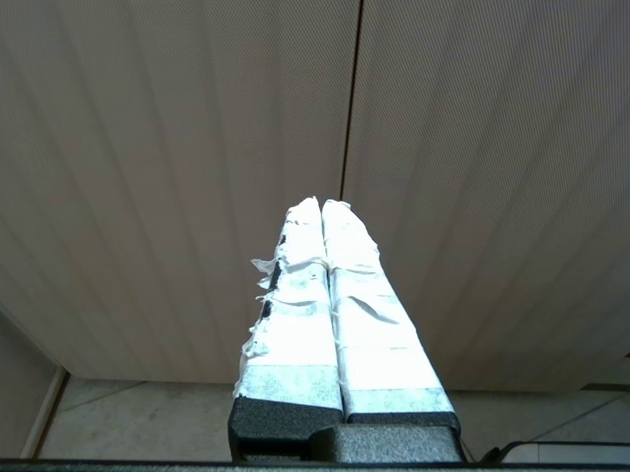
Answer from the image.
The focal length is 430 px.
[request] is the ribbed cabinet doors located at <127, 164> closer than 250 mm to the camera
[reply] No.
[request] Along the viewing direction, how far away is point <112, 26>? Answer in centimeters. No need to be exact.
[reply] 26 cm from the camera.
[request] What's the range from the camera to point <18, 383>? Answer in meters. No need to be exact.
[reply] It's about 0.63 m away.
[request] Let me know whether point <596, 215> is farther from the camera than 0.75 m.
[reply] No.
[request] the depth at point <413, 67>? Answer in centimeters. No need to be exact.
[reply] The camera is 29 cm from point <413, 67>.
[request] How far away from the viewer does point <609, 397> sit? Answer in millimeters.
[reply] Close to 779 mm.
